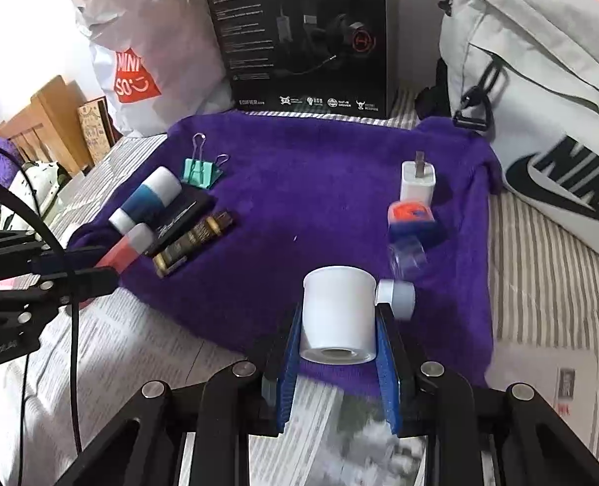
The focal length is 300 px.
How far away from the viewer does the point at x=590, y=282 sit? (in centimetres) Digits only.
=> 15.6
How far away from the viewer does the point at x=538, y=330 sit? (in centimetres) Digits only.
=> 15.1
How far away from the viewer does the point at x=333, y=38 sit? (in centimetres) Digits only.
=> 26.2
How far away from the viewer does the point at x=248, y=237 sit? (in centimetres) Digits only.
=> 24.3
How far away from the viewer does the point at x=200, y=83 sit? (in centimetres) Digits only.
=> 34.7
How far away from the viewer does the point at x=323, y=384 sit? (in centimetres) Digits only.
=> 16.7
